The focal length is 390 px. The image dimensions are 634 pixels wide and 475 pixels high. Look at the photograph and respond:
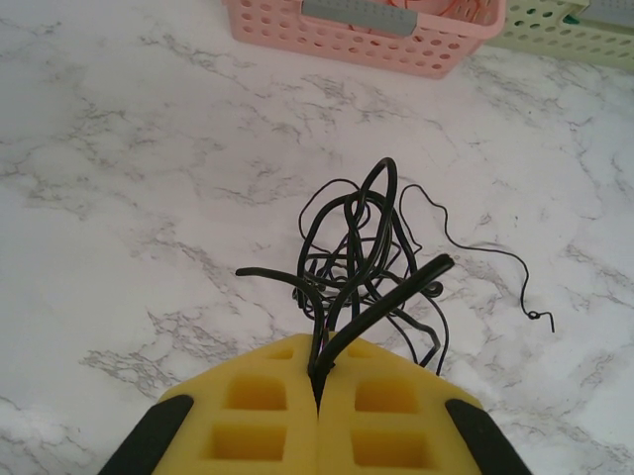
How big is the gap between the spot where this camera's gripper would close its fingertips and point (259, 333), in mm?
214

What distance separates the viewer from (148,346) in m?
0.287

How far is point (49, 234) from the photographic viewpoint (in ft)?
0.949

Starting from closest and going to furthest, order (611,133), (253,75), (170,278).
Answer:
(170,278), (253,75), (611,133)

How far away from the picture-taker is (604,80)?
1.248ft

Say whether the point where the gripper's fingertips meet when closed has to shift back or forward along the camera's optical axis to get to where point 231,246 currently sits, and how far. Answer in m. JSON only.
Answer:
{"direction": "forward", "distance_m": 0.211}

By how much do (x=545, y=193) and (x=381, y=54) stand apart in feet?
0.638

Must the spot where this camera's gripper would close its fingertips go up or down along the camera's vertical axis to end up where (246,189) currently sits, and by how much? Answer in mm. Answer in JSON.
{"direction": "up", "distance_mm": 68}

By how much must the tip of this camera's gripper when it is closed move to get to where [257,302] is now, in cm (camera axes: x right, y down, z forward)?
(-4.7, 2.2, 20.7)

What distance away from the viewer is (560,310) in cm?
33.6

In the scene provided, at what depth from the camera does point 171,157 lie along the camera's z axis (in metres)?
0.311

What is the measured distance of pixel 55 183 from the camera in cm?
29.6

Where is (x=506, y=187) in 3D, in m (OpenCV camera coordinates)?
(0.173, -0.045, 0.348)

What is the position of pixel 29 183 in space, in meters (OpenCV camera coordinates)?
(-0.219, -0.041, 0.293)

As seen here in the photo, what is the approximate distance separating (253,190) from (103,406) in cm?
19.4

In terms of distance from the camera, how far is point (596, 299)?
34.3 cm

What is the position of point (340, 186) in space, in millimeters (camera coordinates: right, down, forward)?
(21, -42, 326)

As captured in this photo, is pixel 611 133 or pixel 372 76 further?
pixel 611 133

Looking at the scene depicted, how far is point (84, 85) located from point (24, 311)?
0.596 feet

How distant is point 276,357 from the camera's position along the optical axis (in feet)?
0.258

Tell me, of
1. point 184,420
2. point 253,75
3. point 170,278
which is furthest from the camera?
point 253,75

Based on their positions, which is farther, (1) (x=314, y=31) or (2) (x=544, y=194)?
(2) (x=544, y=194)

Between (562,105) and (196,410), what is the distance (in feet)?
1.412

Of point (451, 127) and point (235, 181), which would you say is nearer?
point (235, 181)

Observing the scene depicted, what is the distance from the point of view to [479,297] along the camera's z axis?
32.8 centimetres

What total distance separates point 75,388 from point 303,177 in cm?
23.3

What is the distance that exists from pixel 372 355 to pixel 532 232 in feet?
1.062
